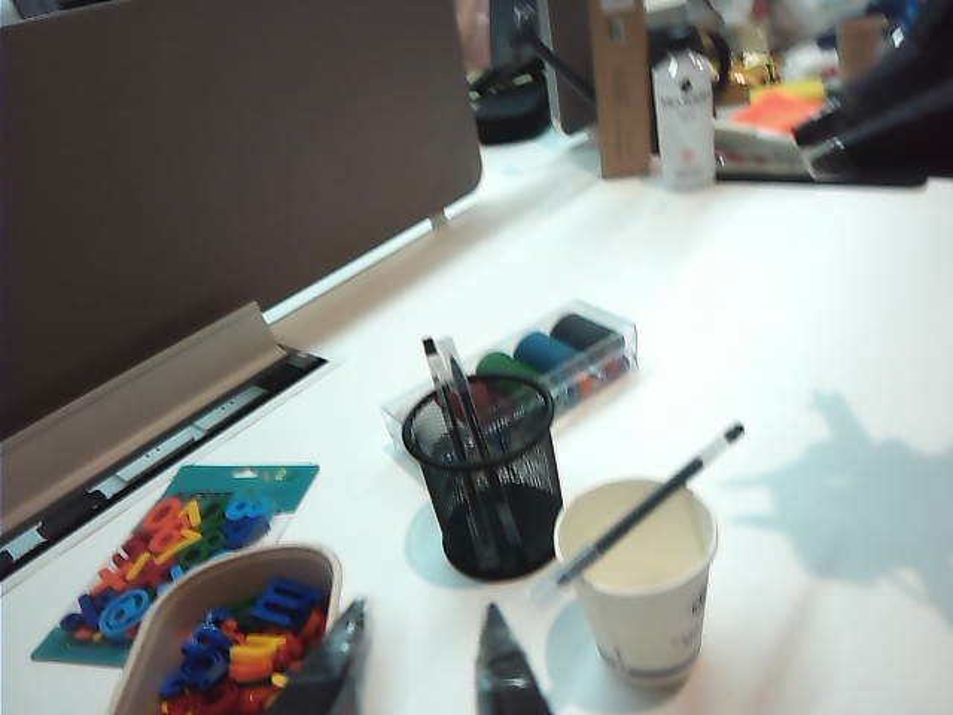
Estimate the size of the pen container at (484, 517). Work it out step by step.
Physical size ~ 12.4 cm
Opposite edges: (473, 375), (492, 578)
Size in the image = sqrt((492 - 473)**2 + (578 - 375)**2) = 204 px
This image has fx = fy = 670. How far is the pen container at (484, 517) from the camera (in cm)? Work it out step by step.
Distance = focal length * physical size / size in the image = 670 * 12.4 / 204 = 40.7 cm
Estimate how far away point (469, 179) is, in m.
0.961
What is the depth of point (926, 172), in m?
0.276
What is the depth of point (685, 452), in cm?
47.2
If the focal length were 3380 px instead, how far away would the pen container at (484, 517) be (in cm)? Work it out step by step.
Distance = focal length * physical size / size in the image = 3380 * 12.4 / 204 = 205.5 cm
